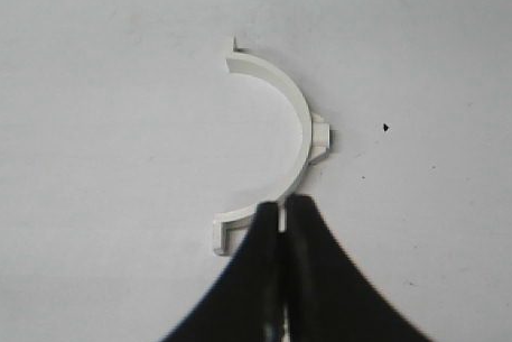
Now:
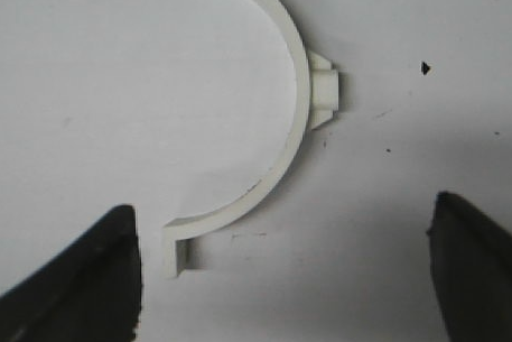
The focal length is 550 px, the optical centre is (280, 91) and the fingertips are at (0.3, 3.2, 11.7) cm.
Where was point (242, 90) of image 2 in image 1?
[266, 140]
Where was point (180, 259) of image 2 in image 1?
[223, 237]
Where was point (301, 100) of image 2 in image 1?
[305, 144]
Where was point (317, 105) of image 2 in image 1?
[315, 143]
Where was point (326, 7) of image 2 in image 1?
[322, 91]
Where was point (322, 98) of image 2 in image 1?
[318, 138]
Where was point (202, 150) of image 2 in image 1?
[237, 176]
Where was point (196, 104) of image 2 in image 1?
[234, 149]
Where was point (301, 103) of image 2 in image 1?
[305, 146]
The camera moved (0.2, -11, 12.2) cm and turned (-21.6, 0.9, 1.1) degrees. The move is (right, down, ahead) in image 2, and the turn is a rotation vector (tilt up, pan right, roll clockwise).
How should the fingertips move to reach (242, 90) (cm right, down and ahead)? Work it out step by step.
In image 1: (266, 140)
Lens distortion: small
With the camera's turn undone = (266, 140) rotated by (21.6, -0.9, -1.1) degrees = (255, -72)
Disparity in y = -72 - 90 = -162 px
Pixels from centre = -72 - 91 = -163 px
Depth = (focal length * move down - pixels from centre * move ahead) / disparity = (550 * (-11) - (-163) * 12.2) / (-162) = (-6050 - (-1988.6)) / (-162) = -4061.4 / (-162) = 25.1 cm
Right of the camera = (x - centre x) * depth / focal length = (242 - 280) * 25.1 / 550 = -1.7 cm
Down from the camera = (y - centre y) * depth / focal length = (90 - 91) * 25.1 / 550 = 0.0 cm
From the fingertips = (right, down, depth) - fingertips = (-1.7, 0.0, 25.1) - (0.3, 3.2, 11.7) = (-2.0, -3.2, 13.4) cm
Between the fingers? no
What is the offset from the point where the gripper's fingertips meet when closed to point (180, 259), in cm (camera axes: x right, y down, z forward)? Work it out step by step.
In image 1: (223, 237)
Lens distortion: small
With the camera's turn undone = (223, 237) rotated by (21.6, -0.9, -1.1) degrees = (217, 27)
Disparity in y = 27 - 259 = -232 px
Pixels from centre = 27 - 91 = -64 px
Depth = (focal length * move down - pixels from centre * move ahead) / disparity = (550 * (-11) - (-64) * 12.2) / (-232) = (-6050 - (-780.8)) / (-232) = -5269.2 / (-232) = 22.7 cm
Right of the camera = (x - centre x) * depth / focal length = (180 - 280) * 22.7 / 550 = -4.1 cm
Down from the camera = (y - centre y) * depth / focal length = (259 - 91) * 22.7 / 550 = 6.9 cm
From the fingertips = (right, down, depth) - fingertips = (-4.1, 6.9, 22.7) - (0.3, 3.2, 11.7) = (-4.4, 3.7, 11.0) cm
Between the fingers? no
